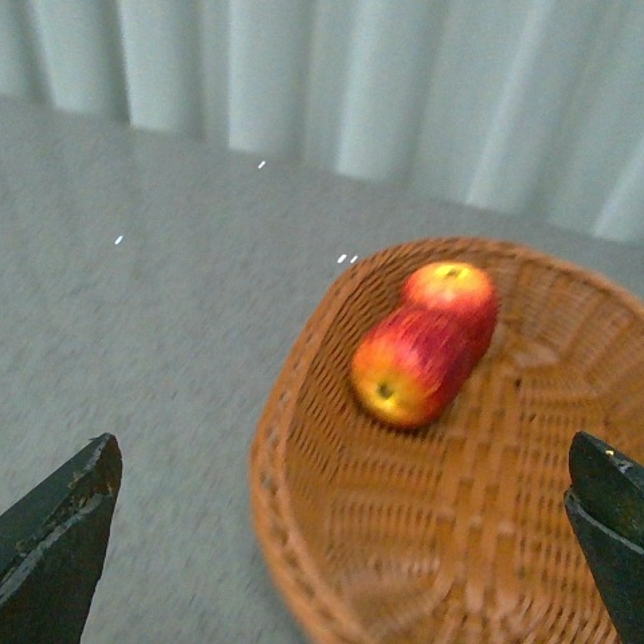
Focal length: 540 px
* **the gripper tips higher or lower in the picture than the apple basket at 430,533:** higher
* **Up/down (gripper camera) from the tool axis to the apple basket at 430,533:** down
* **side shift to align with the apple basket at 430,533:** right by 6.6 centimetres
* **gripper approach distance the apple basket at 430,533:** 11.3 centimetres
